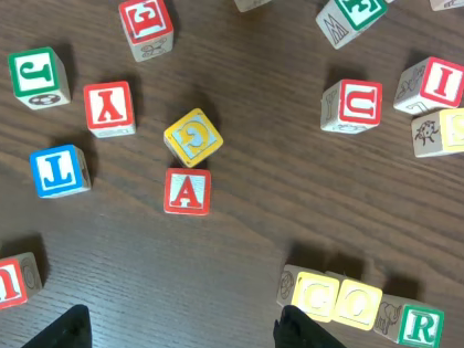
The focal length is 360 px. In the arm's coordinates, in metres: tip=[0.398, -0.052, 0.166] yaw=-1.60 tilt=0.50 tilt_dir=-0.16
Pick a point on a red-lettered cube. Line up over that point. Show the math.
Red-lettered cube: pixel (108, 98)
Spot straight below the gripper: (163, 254)
Error right in the picture ≈ -0.038 m
Error up in the picture ≈ 0.106 m
Picture right, in the arm's axes = (cos(yaw), sin(yaw)) = (cos(-1.60), sin(-1.60)) = (-0.029, -1.000)
Picture up, in the arm's axes = (-sin(yaw), cos(yaw)) = (1.000, -0.029)
Move = error right * picture right + error up * picture up = -0.038 * (-0.029, -1.000) + 0.106 * (1.000, -0.029) = (0.107, 0.035) m
New position = tip + move = (0.398, -0.052) + (0.107, 0.035) = (0.505, -0.017) m
Length of the move = sqrt(0.107^2 + 0.035^2) = 0.113 m
Already lined up (within 0.02 m)? 0.113 >= 0.02, so no
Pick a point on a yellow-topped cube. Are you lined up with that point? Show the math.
Yellow-topped cube: pixel (192, 137)
Spot straight below the gripper: (163, 254)
Error right in the picture ≈ 0.018 m
Error up in the picture ≈ 0.082 m
Picture right, in the arm's axes = (cos(yaw), sin(yaw)) = (cos(-1.60), sin(-1.60)) = (-0.029, -1.000)
Picture up, in the arm's axes = (-sin(yaw), cos(yaw)) = (1.000, -0.029)
Move = error right * picture right + error up * picture up = 0.018 * (-0.029, -1.000) + 0.082 * (1.000, -0.029) = (0.081, -0.020) m
New position = tip + move = (0.398, -0.052) + (0.081, -0.020) = (0.479, -0.072) m
Length of the move = sqrt(0.081^2 + (-0.020)^2) = 0.083 m
Lined up (within 0.02 m)? 0.083 >= 0.02, so no
